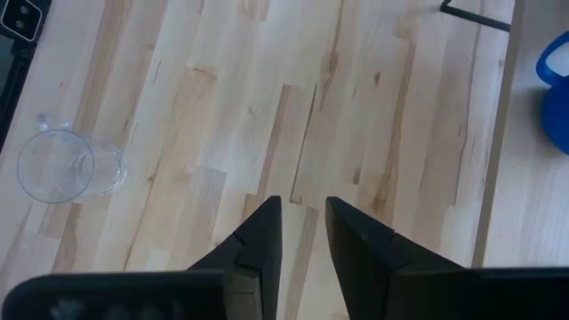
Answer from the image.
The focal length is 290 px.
Input: If the gripper were to line up with the royal-blue mug at pixel x=556, y=99, would it shift left or right?
Output: Right
Input: Along the gripper's pointing direction, would the handle at pixel x=552, y=78 lie beyond a 7.5 cm advance? Return a boolean.
Output: True
Input: How much lateral travel brings the tool tip in line with the handle at pixel x=552, y=78 (cm)?
Output: 22 cm to the right
